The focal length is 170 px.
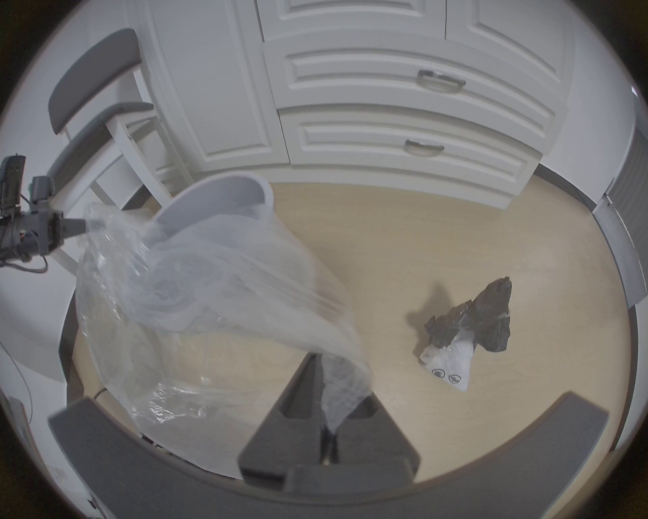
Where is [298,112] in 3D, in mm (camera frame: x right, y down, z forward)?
(-69, -391, 375)

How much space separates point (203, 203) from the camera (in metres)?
0.255

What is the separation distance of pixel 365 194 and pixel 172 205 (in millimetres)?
507

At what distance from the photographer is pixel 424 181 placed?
0.484m

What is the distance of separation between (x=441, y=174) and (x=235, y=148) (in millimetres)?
671

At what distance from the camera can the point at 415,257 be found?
39.7cm

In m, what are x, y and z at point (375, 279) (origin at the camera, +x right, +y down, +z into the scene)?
(0.114, 0.043, 0.377)

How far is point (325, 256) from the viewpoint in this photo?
420 millimetres

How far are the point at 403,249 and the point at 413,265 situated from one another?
4.9 centimetres

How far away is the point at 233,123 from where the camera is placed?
1.353 feet

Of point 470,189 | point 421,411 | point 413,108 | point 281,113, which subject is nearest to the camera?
point 421,411

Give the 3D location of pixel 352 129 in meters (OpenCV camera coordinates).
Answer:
(0.075, -0.350, 0.399)

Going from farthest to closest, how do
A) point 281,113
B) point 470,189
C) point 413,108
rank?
1. point 470,189
2. point 281,113
3. point 413,108

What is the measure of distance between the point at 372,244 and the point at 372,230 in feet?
0.149

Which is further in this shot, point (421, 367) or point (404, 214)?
point (404, 214)

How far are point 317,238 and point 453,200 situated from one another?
48.2 cm

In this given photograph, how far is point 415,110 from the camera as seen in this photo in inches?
12.17

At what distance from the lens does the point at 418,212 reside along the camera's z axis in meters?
0.475

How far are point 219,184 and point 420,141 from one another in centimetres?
48.6

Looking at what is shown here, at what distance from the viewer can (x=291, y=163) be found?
1.711ft

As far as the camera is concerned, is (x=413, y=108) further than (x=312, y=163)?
No

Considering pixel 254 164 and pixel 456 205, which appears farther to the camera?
pixel 254 164

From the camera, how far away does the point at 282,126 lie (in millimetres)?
415
